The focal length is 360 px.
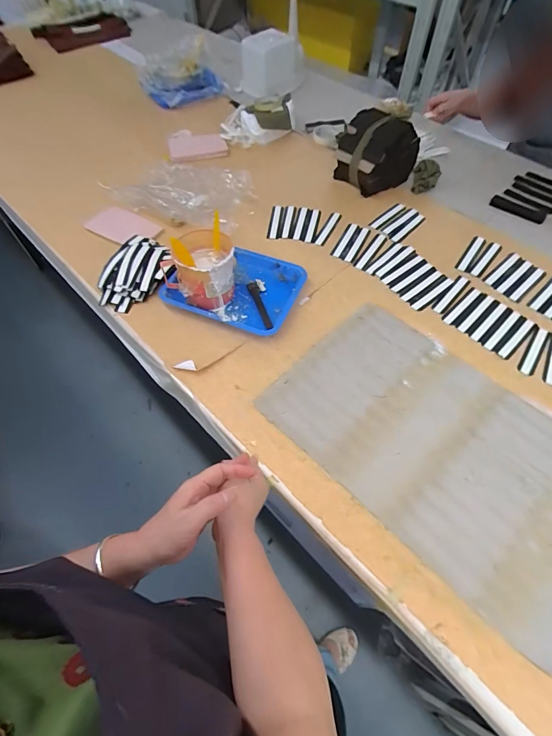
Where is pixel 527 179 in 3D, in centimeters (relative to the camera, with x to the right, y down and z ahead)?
(73.2, -54.8, 104.6)

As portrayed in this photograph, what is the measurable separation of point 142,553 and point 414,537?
1.328 ft

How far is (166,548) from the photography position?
345mm

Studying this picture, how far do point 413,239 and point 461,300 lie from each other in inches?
8.58

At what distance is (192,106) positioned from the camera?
4.039 ft

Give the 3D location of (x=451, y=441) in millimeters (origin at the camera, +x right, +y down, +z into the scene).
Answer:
(306, 128, 628)

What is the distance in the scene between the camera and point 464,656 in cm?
47.0

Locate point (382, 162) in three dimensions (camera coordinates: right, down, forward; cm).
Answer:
(27.4, -52.8, 92.4)

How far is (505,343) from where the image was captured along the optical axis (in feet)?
2.442

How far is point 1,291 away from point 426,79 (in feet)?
8.045

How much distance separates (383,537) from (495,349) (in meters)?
0.452

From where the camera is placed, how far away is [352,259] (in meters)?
0.879

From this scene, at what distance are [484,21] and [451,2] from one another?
52.6cm

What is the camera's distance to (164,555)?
1.144 feet

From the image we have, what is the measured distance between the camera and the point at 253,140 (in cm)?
112.3

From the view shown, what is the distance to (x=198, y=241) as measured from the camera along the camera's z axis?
763 mm

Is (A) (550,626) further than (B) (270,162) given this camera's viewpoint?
No

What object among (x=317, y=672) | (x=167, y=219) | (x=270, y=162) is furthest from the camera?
(x=270, y=162)

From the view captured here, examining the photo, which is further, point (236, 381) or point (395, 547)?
point (236, 381)

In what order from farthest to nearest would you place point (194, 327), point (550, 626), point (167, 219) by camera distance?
point (167, 219) → point (194, 327) → point (550, 626)

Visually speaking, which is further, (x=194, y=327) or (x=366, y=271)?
(x=366, y=271)

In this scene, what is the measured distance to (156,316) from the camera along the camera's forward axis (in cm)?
77.1

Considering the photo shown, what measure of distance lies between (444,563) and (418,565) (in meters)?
0.038
